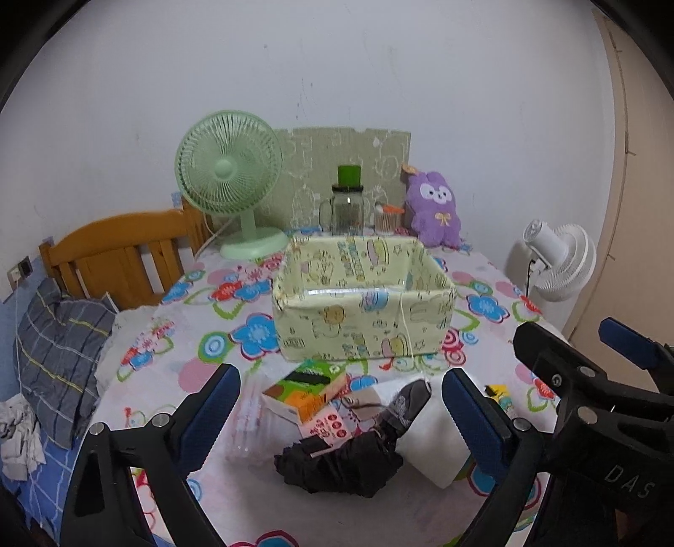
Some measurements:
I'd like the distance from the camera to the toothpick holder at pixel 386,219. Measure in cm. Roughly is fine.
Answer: Roughly 62 centimetres.
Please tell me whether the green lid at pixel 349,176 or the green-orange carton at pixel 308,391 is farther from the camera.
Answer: Probably the green lid.
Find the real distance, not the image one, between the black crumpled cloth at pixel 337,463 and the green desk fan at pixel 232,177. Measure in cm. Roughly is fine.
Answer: The distance is about 46 centimetres.
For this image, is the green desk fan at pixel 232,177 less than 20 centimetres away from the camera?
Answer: No.
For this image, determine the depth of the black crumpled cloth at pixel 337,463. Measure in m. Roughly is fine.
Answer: Somewhere near 0.17 metres.
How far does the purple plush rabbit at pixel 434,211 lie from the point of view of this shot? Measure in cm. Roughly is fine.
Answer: Looks like 58 centimetres.
